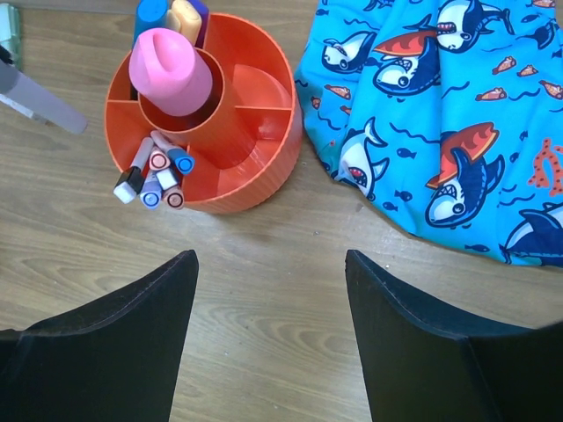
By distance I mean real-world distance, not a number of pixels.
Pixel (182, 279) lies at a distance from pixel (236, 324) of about 21 centimeters.
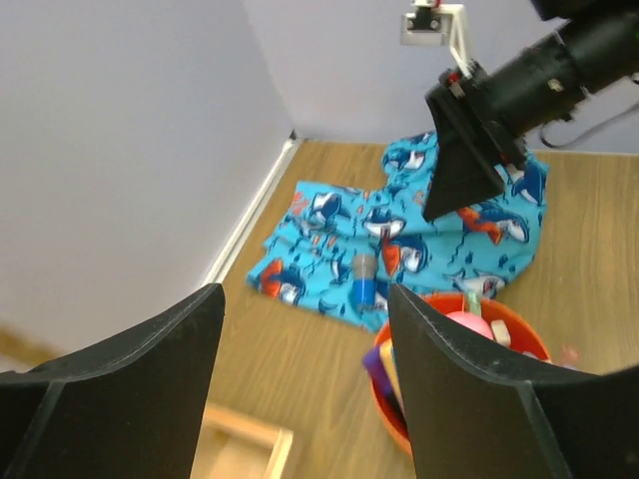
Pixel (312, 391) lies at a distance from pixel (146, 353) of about 39 centimeters.
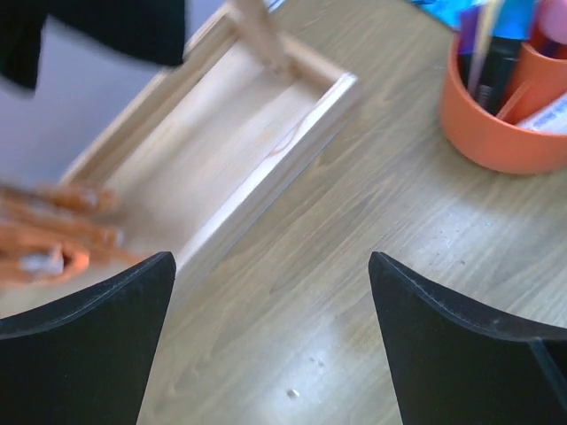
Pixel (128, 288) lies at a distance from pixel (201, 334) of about 31 centimeters.
